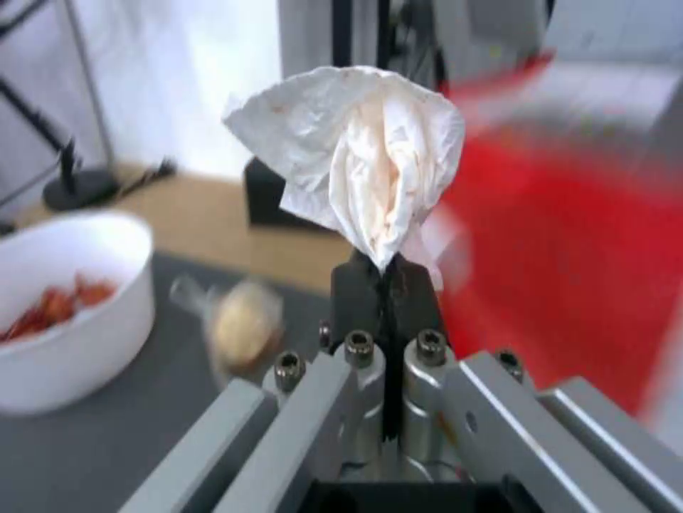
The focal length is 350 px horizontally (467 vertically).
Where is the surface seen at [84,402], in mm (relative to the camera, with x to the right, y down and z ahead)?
(-304, 127, 404)

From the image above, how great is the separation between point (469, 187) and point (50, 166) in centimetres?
129.0

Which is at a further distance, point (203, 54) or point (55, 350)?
point (203, 54)

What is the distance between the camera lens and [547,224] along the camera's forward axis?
0.416ft

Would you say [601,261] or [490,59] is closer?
[601,261]

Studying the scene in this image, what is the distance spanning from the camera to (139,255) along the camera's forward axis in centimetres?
49.4

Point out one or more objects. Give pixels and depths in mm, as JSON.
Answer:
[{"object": "tissue", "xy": [356, 157], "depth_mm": 121}]

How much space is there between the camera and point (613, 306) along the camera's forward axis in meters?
0.114

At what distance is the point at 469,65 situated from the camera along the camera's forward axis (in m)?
2.759

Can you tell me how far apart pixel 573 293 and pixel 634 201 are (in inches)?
1.18

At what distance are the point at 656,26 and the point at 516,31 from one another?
4.525 feet

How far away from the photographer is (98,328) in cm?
38.4

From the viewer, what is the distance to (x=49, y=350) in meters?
0.353

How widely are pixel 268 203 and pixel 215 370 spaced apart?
0.304m

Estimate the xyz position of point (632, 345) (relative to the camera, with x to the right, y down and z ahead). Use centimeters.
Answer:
(9.5, 2.2, 11.3)

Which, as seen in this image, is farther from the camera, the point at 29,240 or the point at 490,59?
the point at 490,59

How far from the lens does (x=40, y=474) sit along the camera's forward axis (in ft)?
1.142

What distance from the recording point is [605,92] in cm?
28.6
